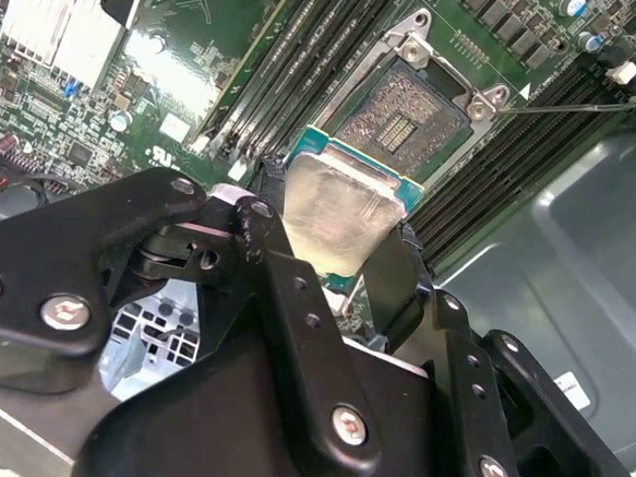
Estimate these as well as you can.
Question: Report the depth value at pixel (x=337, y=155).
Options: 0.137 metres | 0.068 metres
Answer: 0.137 metres

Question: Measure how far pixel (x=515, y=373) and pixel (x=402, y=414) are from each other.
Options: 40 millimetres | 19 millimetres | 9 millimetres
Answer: 40 millimetres

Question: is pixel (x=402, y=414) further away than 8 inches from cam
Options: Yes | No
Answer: No

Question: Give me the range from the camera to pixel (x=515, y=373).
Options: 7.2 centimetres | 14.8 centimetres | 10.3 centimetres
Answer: 10.3 centimetres

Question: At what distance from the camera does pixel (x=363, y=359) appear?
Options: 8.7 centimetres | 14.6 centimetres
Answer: 8.7 centimetres

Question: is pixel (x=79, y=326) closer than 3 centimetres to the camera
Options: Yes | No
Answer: No

